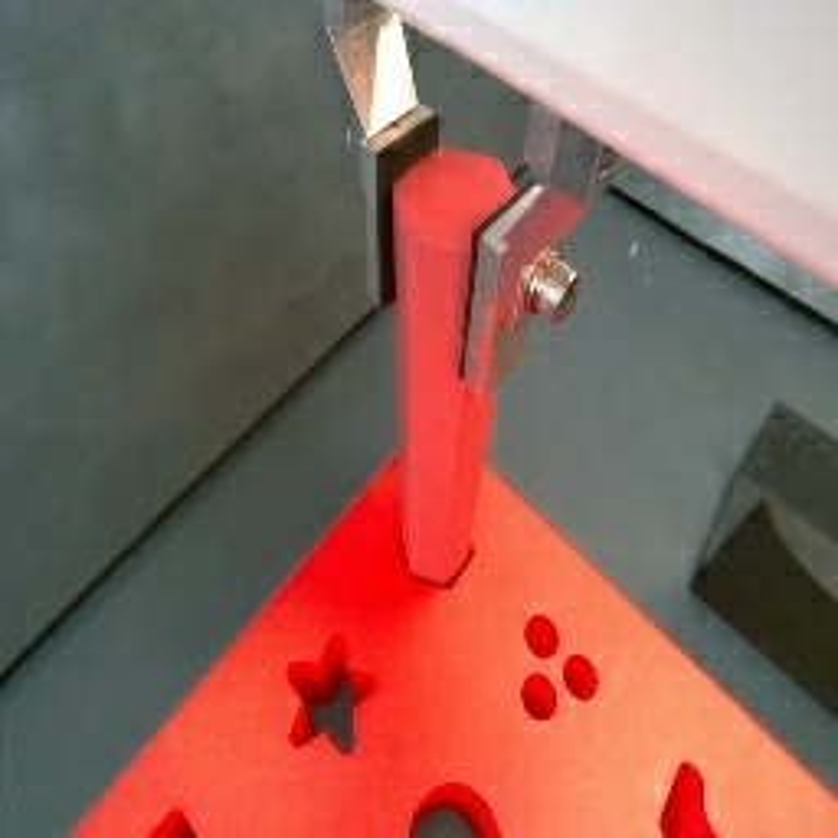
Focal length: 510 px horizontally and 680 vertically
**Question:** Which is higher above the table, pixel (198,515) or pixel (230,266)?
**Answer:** It's pixel (230,266).

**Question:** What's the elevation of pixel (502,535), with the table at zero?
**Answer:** Its height is 4.9 centimetres.

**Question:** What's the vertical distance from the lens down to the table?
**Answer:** It's 27.1 centimetres up.

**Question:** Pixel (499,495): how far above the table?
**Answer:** Its height is 4.9 centimetres.

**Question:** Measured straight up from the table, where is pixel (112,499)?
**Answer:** It's 2.2 centimetres up.

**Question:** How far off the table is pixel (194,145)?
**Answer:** It's 10.4 centimetres up.

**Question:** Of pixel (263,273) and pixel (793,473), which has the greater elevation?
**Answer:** Pixel (263,273) is higher.

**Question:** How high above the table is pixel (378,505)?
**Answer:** It's 4.8 centimetres up.

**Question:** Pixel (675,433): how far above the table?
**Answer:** It's 0.0 centimetres up.

